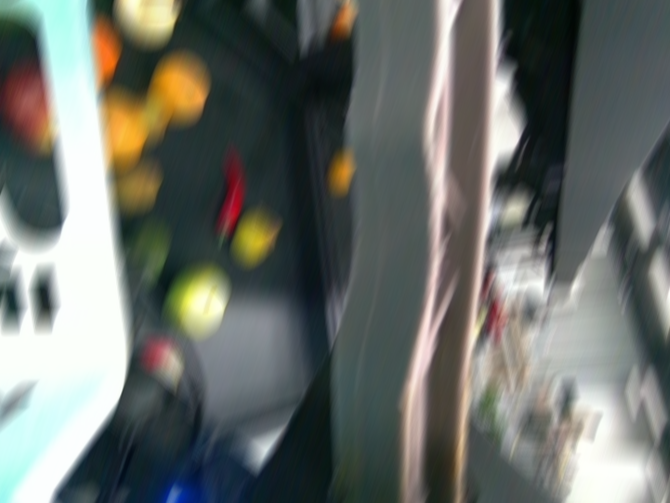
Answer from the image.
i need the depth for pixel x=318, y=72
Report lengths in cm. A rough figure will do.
99
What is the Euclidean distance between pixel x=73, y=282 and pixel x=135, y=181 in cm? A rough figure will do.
37
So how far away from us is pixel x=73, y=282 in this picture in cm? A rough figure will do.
22
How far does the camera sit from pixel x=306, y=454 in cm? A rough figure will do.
6
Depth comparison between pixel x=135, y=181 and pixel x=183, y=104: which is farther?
pixel x=183, y=104
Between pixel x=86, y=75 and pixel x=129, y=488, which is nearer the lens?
pixel x=86, y=75
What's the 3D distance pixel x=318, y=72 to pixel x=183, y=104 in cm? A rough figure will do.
44
